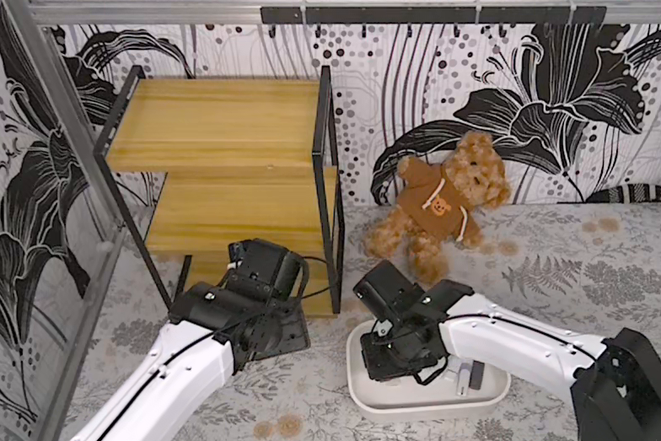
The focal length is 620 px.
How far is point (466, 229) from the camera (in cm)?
115.0
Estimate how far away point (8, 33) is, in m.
0.921
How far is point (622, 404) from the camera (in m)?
0.541
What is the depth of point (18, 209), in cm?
95.2
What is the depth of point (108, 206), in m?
1.236
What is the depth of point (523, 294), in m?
1.102
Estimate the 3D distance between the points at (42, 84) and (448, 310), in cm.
78.7
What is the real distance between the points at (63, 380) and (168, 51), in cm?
58.2
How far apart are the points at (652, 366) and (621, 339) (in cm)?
3.7
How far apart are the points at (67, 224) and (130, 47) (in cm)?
33.2
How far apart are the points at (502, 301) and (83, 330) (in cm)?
75.6
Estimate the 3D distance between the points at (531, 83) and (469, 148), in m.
0.157
